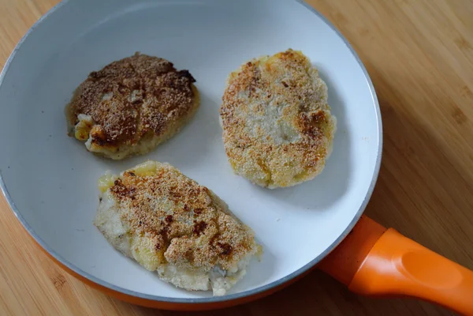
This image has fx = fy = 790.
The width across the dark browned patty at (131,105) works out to 0.06 m.
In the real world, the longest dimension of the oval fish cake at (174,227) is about 0.11 m.
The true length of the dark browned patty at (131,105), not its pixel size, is 0.09 m.
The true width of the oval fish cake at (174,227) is 0.06 m.
